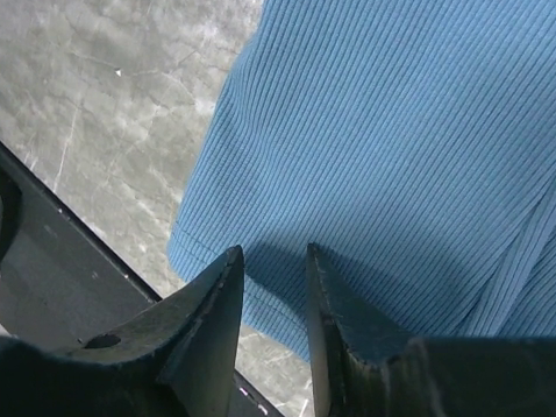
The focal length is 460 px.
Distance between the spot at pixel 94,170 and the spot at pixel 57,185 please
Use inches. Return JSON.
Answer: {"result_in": 1.3}
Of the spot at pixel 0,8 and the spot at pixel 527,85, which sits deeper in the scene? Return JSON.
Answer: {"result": "spot at pixel 0,8"}
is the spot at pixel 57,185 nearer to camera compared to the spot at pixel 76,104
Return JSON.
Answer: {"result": false}
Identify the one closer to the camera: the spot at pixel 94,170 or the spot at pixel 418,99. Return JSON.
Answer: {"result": "spot at pixel 418,99"}
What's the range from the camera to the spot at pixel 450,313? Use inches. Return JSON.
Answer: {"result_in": 5.2}
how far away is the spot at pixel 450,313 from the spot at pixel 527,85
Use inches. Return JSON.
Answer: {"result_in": 2.6}
